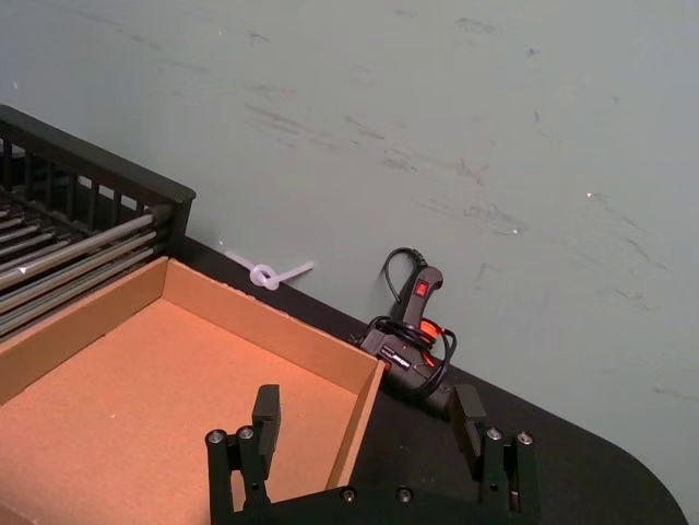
**Question:** Determine whether the point at x=502, y=382 or the point at x=389, y=59 is closer to the camera.
**Answer:** the point at x=389, y=59

**Question:** Determine whether the point at x=575, y=187 or the point at x=578, y=389 is closer to the camera.
**Answer:** the point at x=575, y=187

**Question:** Next, the distance between the point at x=575, y=187 and the point at x=599, y=207. Answer in cm.
**Answer:** 2.5 centimeters

